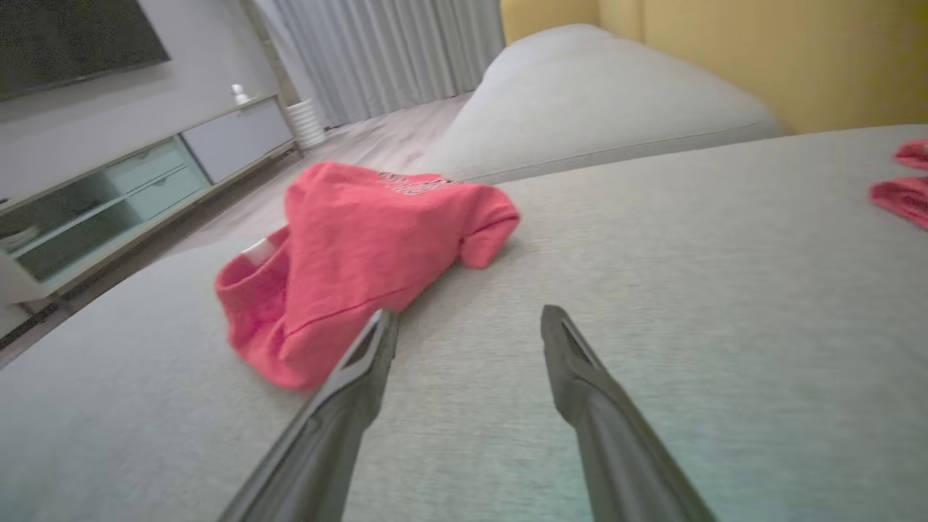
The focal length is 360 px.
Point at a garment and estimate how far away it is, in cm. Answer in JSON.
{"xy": [356, 261], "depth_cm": 19.6}
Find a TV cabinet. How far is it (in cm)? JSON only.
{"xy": [130, 182], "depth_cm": 169.1}
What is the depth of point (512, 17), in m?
2.286
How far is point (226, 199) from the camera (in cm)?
243.8
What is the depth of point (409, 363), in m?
0.192
